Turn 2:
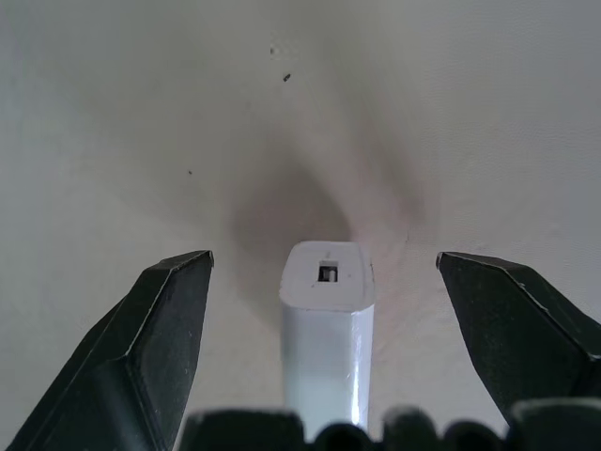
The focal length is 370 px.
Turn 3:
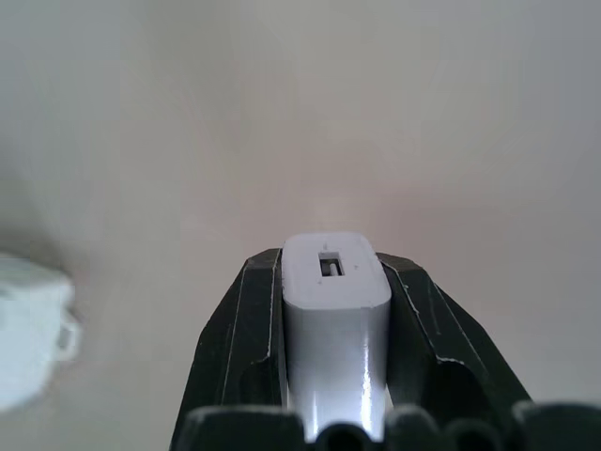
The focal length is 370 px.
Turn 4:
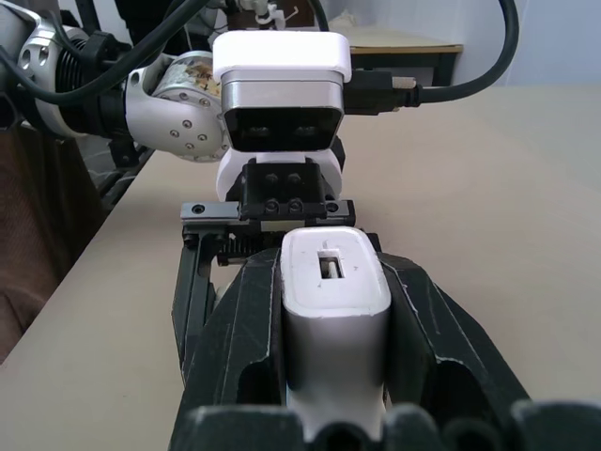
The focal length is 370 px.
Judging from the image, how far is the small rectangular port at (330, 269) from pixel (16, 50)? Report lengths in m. about 0.245 metres
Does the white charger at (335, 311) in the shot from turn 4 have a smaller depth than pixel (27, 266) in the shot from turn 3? yep
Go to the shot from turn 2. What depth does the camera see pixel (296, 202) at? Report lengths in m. about 0.111 metres
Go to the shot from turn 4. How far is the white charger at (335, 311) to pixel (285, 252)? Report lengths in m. about 0.023 metres
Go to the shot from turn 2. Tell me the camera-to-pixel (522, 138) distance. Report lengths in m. about 0.101 metres
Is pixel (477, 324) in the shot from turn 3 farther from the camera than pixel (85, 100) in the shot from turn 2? nope
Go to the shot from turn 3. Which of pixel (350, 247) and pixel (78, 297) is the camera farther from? pixel (78, 297)
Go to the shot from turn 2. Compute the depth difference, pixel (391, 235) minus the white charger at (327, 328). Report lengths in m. about 0.028 metres
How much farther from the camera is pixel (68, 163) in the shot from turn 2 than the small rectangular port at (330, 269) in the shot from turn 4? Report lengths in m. 0.031 metres
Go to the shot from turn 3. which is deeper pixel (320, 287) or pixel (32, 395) pixel (32, 395)
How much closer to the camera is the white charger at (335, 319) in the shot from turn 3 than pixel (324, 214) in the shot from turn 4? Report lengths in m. 0.086 metres
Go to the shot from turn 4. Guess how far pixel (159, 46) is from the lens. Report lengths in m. about 0.142 metres
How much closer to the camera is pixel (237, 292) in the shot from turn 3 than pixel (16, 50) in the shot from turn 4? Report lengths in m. 0.144 metres
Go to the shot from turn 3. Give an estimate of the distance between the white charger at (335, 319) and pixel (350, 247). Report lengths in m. about 0.022 metres
